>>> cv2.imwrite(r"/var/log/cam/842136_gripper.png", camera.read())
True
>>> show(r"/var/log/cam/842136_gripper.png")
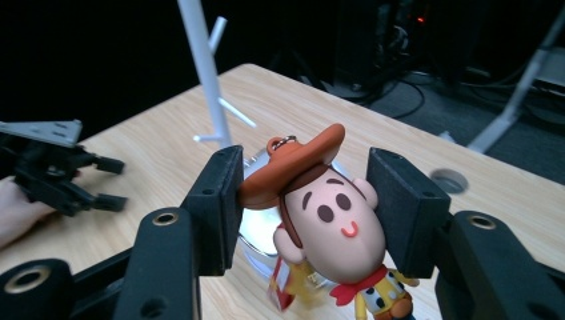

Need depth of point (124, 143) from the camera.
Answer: 0.544 meters.
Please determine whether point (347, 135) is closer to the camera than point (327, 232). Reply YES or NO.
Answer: NO.
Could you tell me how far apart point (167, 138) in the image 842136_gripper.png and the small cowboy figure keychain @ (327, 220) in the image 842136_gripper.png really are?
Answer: 0.514 meters.
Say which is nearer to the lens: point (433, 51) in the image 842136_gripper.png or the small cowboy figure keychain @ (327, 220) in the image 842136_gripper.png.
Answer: The small cowboy figure keychain @ (327, 220) in the image 842136_gripper.png.
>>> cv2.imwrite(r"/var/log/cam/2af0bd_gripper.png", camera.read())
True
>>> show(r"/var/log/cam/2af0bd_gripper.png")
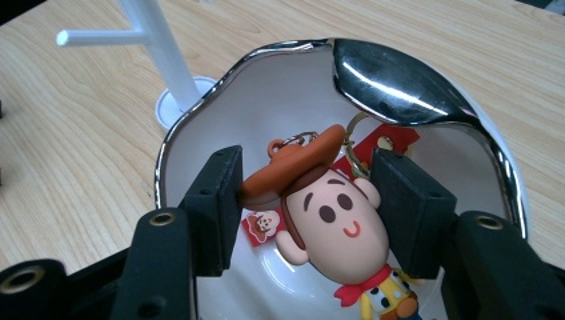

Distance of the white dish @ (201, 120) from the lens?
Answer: 0.131 meters.
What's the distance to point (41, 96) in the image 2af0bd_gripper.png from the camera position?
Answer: 0.280 meters.
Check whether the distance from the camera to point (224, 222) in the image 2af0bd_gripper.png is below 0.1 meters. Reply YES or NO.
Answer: YES.
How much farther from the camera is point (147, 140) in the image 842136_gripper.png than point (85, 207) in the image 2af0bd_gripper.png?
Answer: 0.329 meters.
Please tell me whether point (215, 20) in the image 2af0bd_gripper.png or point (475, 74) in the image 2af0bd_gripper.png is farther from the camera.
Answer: Point (215, 20) in the image 2af0bd_gripper.png.
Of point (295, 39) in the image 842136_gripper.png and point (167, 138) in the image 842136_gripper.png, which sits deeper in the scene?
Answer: Point (295, 39) in the image 842136_gripper.png.
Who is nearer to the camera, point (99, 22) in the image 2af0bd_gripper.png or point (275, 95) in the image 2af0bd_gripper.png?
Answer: Point (275, 95) in the image 2af0bd_gripper.png.
